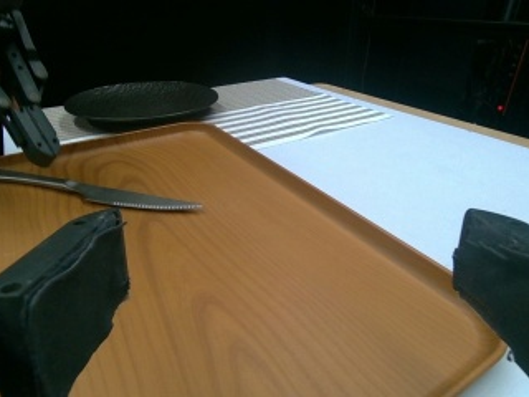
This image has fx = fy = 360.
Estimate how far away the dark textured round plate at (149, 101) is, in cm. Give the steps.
Physical size: about 21.4 cm
Edge pixels: (66, 101), (215, 101)
Apparent size = 215 - 66 = 149 px
Depth = focal length * physical size / apparent size = 360 * 21.4 / 149 = 51.7 cm
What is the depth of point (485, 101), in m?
1.254
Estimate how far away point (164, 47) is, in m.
0.836
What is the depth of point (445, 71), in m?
1.271
